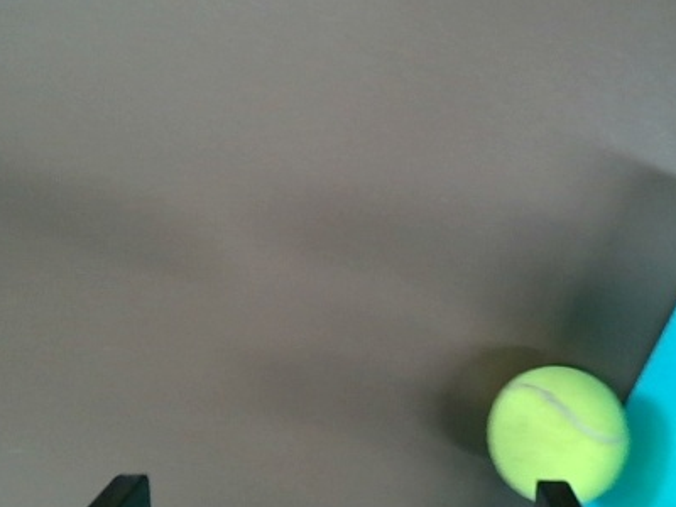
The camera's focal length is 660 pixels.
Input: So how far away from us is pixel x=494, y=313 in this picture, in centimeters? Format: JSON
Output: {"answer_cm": 33.7}
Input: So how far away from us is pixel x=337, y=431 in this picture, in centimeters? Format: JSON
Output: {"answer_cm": 35.4}
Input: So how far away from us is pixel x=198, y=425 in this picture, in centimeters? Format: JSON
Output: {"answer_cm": 35.3}
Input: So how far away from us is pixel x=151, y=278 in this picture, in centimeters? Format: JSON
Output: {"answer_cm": 33.1}
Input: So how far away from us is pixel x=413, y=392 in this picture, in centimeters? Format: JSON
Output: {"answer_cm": 34.9}
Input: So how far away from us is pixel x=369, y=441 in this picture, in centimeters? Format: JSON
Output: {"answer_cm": 35.6}
